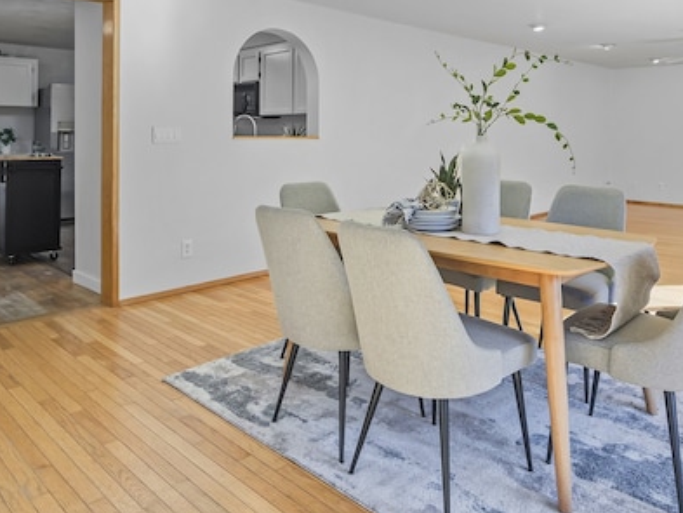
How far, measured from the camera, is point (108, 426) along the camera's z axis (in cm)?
260

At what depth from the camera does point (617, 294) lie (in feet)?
6.78

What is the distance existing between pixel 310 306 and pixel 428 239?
1.78ft

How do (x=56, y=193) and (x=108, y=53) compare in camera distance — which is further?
(x=56, y=193)

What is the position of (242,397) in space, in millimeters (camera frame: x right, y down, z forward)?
(-431, 618, 2835)

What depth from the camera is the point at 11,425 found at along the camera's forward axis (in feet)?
8.55

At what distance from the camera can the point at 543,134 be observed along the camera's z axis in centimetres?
850

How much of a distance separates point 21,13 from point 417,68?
3683mm

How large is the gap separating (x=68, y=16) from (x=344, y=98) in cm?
269

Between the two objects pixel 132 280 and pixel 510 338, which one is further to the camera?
pixel 132 280

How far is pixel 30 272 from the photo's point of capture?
17.6ft

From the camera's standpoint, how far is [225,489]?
214 centimetres

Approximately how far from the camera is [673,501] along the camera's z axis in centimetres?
200

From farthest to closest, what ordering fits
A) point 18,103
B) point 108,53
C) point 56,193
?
1. point 18,103
2. point 56,193
3. point 108,53

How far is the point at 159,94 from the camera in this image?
4.37 meters

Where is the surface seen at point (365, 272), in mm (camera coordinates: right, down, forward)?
(78, 47, 1953)

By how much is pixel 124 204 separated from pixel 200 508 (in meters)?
2.72

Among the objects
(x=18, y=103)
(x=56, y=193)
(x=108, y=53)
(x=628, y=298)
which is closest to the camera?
(x=628, y=298)

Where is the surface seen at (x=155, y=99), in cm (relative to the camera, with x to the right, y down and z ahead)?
(-126, -107, 435)

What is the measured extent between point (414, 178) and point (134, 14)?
3.20 metres

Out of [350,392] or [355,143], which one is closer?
[350,392]

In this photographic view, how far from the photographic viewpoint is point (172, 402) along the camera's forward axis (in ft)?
9.26

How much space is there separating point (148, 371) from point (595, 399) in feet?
6.93
